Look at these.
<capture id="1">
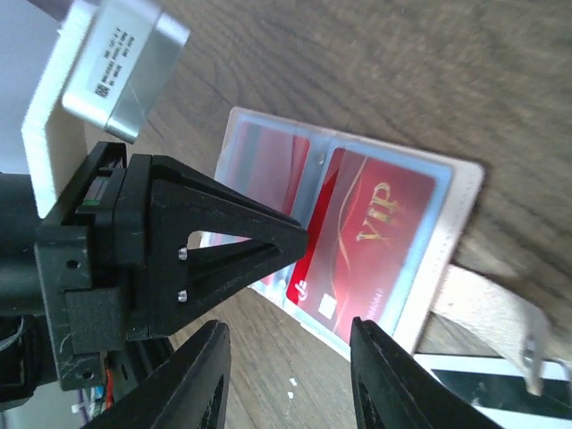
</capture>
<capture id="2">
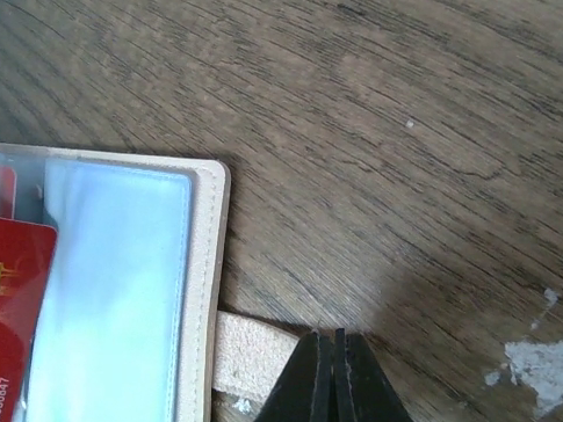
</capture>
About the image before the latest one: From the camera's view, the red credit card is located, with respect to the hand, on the right.
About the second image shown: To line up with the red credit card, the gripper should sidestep left.
